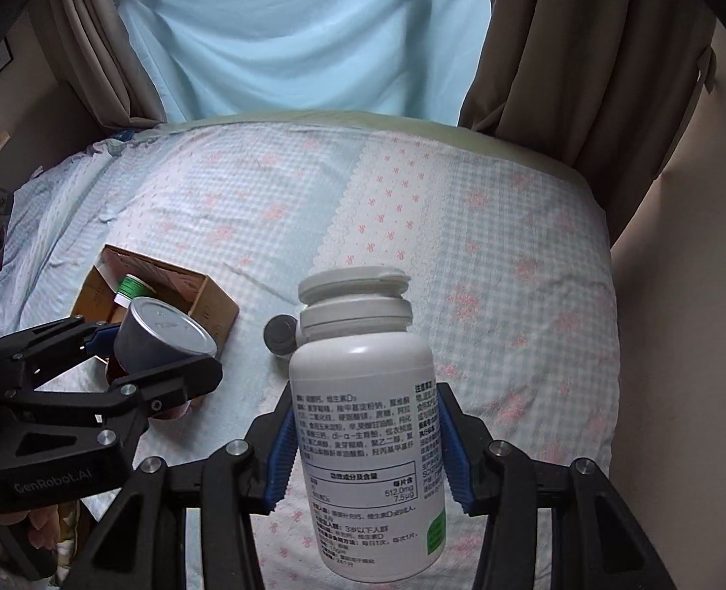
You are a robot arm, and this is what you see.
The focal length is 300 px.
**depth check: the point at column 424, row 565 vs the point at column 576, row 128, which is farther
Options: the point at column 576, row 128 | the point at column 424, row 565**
the point at column 576, row 128

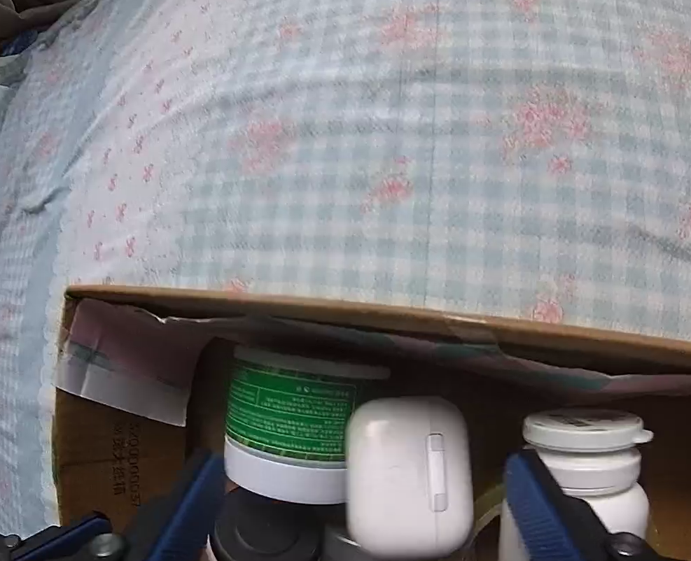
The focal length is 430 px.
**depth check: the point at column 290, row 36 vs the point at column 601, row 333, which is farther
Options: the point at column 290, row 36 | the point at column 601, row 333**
the point at column 290, row 36

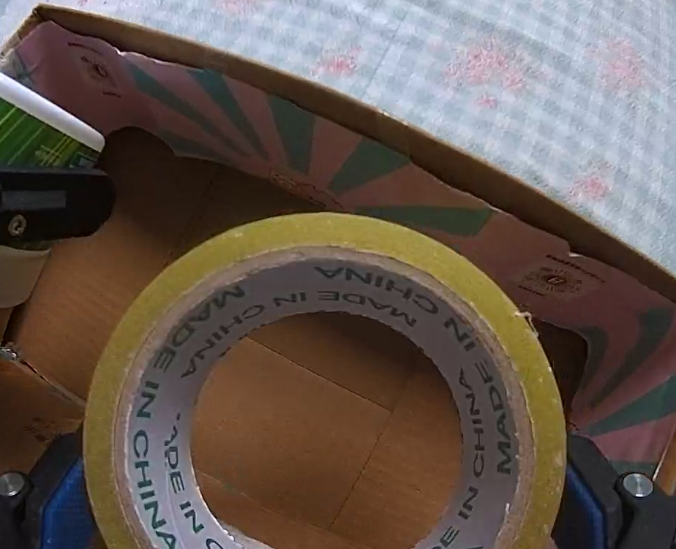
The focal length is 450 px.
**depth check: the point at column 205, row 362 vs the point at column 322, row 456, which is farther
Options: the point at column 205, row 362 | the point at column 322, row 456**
the point at column 322, row 456

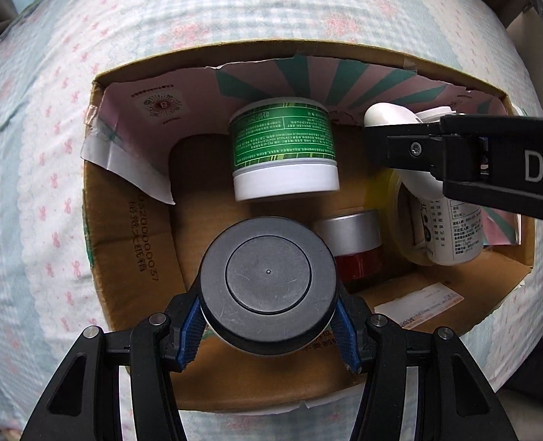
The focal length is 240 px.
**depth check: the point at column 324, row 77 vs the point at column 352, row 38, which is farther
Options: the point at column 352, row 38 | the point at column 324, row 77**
the point at column 352, row 38

